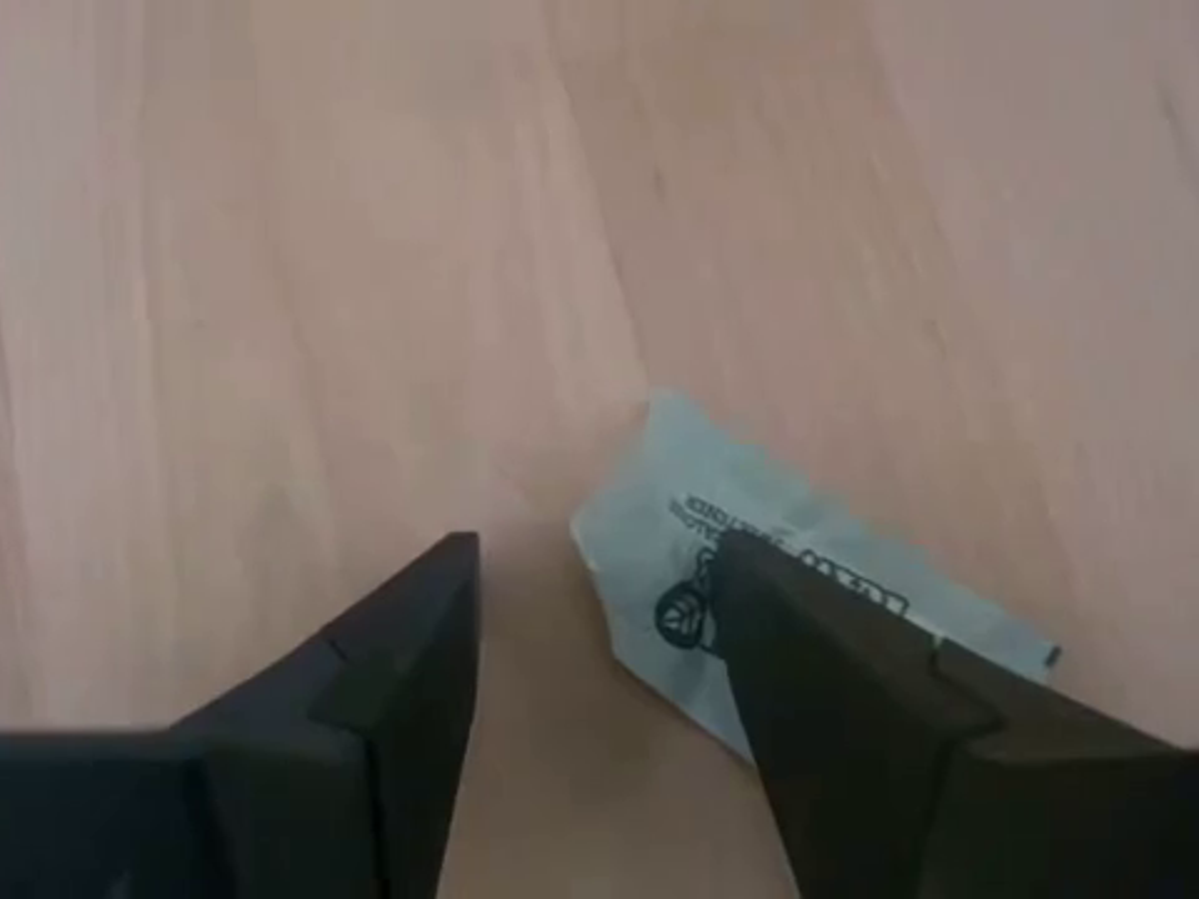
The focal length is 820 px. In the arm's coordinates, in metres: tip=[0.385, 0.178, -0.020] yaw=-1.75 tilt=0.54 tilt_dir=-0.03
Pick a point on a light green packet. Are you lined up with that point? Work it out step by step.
Light green packet: at (770, 498)
Spot straight below the gripper: (610, 587)
Offset right in the picture ≈ 0.020 m
Offset up in the picture ≈ 0.011 m
Picture right, in the arm's axes = (cos(yaw), sin(yaw)) = (cos(-1.75), sin(-1.75)) = (-0.178, -0.984)
Picture up, in the arm's axes = (-sin(yaw), cos(yaw)) = (0.984, -0.178)
Move = offset right * picture right + offset up * picture up = 0.020 * (-0.178, -0.984) + 0.011 * (0.984, -0.178) = (0.007, -0.022) m
Goal = tip + move = (0.385, 0.178) + (0.007, -0.022) = (0.392, 0.156) m
Distance to move = sqrt(0.007^2 + (-0.022)^2) = 0.023 m
Lined up (within 0.02 m)? 0.023 >= 0.02, so no
